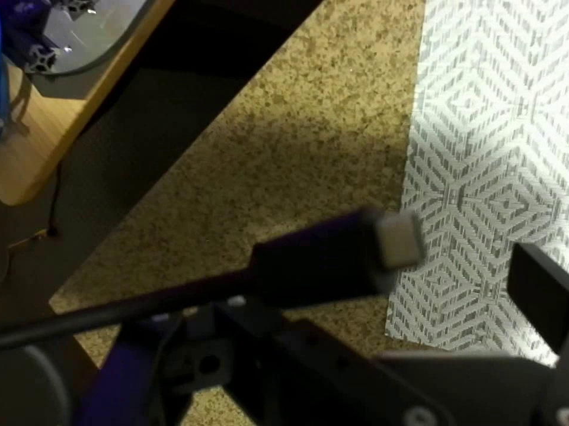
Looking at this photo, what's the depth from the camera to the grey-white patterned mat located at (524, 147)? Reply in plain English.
The depth is 26.7 centimetres.
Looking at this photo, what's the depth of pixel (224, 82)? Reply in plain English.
The depth is 132.6 centimetres.
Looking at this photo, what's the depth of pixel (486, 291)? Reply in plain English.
The depth is 29.8 centimetres.
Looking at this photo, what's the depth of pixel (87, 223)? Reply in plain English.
The depth is 172.7 centimetres.
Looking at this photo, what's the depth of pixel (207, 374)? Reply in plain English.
The depth is 11.6 centimetres.
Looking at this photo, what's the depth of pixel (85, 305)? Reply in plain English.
The depth is 47.4 centimetres.
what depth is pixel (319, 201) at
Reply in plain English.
33.5 centimetres from the camera.
